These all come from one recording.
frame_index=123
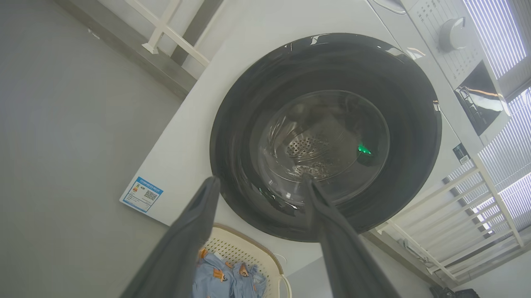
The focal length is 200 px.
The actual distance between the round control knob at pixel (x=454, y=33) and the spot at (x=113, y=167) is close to 838 millimeters.
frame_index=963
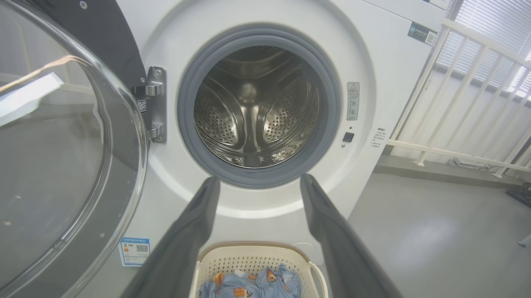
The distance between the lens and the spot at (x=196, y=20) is 310 millimeters.
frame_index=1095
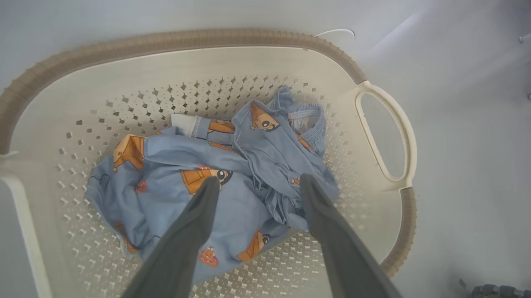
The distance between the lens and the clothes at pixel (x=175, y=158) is 185 millimeters.
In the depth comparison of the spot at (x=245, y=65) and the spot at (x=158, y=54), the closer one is the spot at (x=158, y=54).
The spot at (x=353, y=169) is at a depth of 225 millimeters.
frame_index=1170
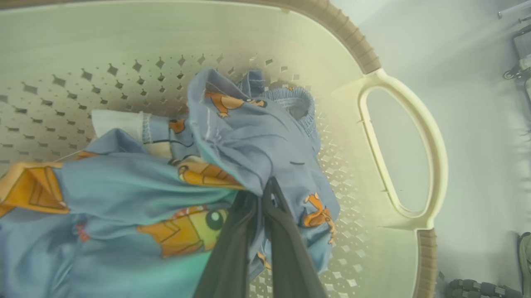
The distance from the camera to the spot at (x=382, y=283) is 173 millimeters.
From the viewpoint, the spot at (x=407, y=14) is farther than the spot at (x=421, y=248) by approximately 260 millimeters.
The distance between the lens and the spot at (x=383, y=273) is 174 millimeters.
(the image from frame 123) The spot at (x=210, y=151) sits 409 millimeters from the camera.
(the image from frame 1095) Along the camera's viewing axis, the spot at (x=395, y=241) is 175 millimeters out.
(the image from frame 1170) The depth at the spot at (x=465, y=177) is 399 millimeters.
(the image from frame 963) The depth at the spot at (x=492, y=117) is 1328 millimeters.
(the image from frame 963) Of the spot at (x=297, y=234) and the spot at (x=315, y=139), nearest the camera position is the spot at (x=315, y=139).
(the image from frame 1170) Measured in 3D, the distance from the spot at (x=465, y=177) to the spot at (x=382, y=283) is 386 millimeters.
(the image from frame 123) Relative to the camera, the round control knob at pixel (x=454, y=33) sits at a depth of 324 millimeters.
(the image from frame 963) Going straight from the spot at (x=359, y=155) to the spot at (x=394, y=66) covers 194 millimeters.
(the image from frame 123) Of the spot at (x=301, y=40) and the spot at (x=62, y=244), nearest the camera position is the spot at (x=301, y=40).
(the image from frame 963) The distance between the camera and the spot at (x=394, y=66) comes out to 379 millimeters.
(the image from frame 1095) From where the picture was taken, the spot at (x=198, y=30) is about 150 millimeters away.
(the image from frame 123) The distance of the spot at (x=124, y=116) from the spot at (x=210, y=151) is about 552 millimeters.
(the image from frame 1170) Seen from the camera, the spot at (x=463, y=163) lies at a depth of 402 millimeters.
